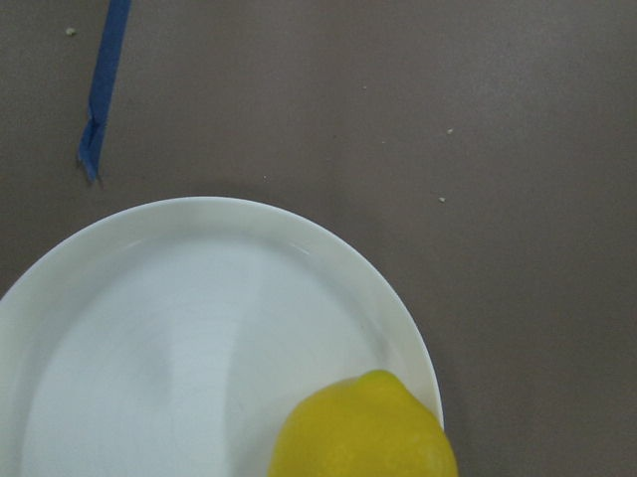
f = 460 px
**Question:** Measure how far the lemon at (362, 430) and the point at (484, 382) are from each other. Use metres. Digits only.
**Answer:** 0.067

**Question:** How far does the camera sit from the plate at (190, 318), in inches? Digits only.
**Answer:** 7.6

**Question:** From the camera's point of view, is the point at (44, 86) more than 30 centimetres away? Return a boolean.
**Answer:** False

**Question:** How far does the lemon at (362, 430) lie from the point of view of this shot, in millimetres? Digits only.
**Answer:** 159

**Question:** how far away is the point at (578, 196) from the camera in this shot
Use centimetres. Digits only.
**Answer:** 21.0

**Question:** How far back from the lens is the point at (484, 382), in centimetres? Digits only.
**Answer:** 19.6

